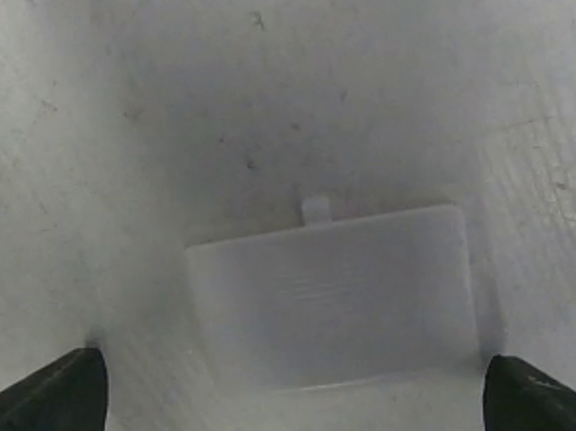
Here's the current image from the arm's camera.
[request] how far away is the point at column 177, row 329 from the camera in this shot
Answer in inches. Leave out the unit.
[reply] 5.7
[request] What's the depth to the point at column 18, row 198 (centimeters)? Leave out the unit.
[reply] 13.3
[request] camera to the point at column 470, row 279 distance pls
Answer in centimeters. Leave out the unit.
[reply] 14.0
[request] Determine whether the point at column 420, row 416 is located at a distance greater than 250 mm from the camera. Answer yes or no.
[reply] No
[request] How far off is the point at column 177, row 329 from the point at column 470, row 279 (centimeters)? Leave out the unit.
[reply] 5.5
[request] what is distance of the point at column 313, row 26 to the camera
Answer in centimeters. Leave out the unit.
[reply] 11.9
